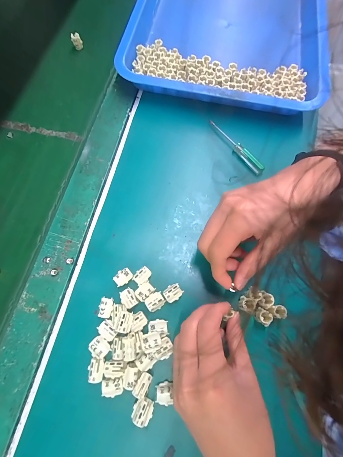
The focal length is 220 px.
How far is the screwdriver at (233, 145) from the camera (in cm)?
34.8
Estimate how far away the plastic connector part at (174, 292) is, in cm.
27.1
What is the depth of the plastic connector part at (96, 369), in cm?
23.9
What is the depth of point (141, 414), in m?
0.225
